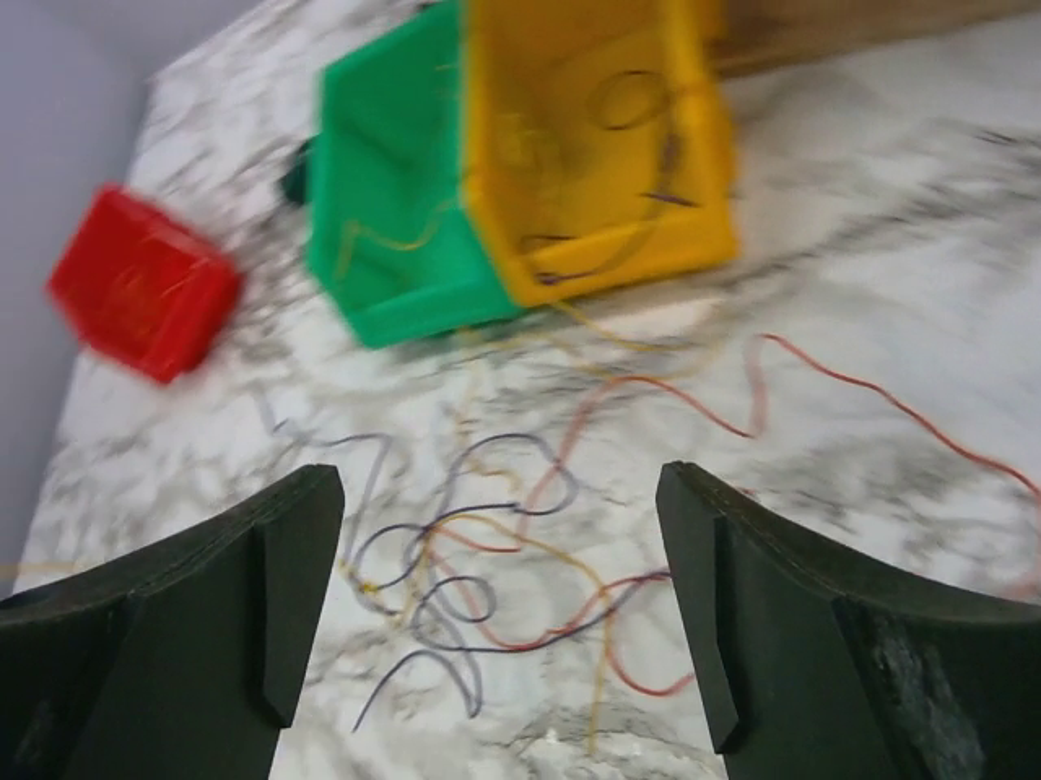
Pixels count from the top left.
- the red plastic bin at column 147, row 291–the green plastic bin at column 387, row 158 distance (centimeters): 30.9
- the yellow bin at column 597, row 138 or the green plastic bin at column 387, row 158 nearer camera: yellow bin
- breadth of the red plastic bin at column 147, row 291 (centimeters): 12.3
